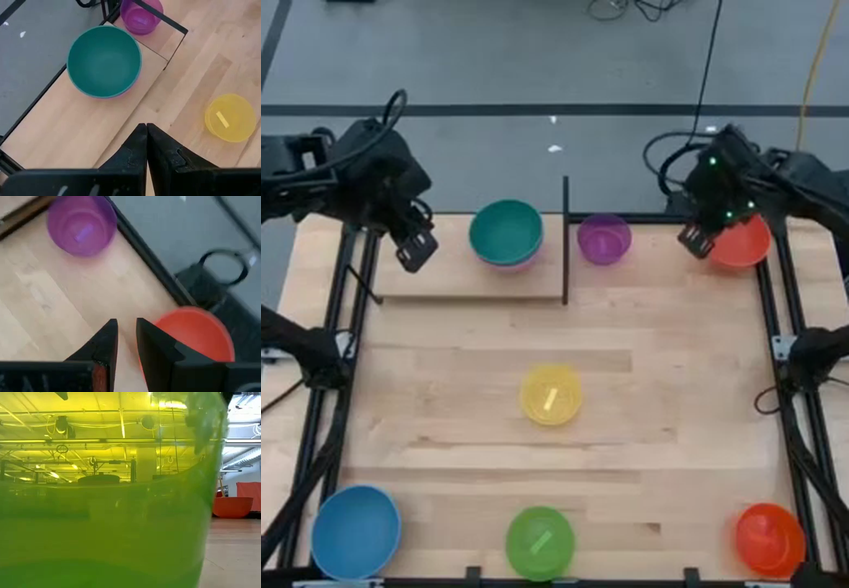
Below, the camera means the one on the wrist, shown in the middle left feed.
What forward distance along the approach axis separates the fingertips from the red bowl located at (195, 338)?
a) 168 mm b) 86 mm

a) 168 mm

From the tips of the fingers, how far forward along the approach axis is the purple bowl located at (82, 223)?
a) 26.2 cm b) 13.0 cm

a) 26.2 cm

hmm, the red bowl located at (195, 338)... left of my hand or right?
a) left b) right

b) right

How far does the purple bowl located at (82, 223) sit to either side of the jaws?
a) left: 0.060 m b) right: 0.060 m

a) left: 0.060 m

